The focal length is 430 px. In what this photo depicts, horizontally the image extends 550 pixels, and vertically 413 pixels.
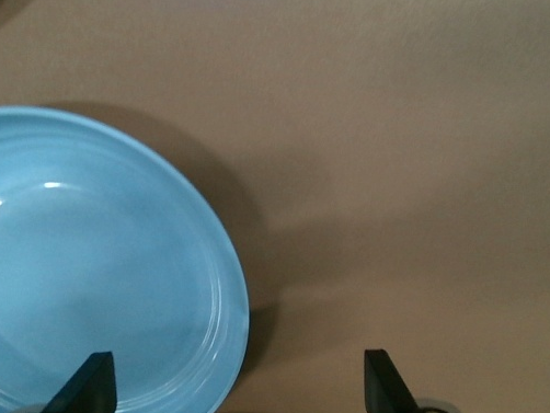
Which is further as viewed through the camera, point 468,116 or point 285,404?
point 285,404

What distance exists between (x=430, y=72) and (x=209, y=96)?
0.096 m

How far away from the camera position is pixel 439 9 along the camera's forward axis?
173mm

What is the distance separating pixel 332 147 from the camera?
193 mm

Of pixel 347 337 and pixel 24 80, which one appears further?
pixel 347 337

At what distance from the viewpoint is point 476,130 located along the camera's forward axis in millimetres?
188

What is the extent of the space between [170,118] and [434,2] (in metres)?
0.122

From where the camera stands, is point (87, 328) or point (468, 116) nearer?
point (468, 116)

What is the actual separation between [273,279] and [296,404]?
3.20 inches

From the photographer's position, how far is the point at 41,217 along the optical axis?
0.674 feet

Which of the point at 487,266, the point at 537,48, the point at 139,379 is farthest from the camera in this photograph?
the point at 139,379

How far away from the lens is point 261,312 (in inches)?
8.76

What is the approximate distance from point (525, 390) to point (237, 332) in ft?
0.526

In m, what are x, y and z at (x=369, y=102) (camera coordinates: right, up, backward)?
(0.041, 0.046, -0.186)

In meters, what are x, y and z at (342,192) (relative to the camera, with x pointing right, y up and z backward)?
(0.031, 0.007, -0.199)

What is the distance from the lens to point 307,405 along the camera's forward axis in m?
0.241

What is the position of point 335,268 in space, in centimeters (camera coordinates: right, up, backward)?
(3.0, -3.1, -21.2)

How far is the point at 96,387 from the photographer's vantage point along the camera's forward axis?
13.2 centimetres

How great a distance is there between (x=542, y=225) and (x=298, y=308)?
0.407 ft

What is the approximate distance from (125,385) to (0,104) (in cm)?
15.8

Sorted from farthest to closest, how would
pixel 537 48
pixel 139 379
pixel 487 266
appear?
1. pixel 139 379
2. pixel 487 266
3. pixel 537 48

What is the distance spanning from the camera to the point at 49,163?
0.192 meters

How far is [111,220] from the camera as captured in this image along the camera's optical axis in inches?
8.06
